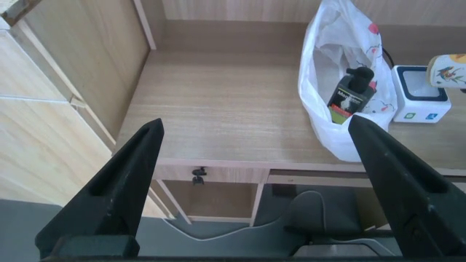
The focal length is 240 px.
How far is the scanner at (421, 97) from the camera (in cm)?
50.9
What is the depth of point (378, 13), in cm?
67.2
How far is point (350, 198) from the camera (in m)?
1.117
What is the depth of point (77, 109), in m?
0.424
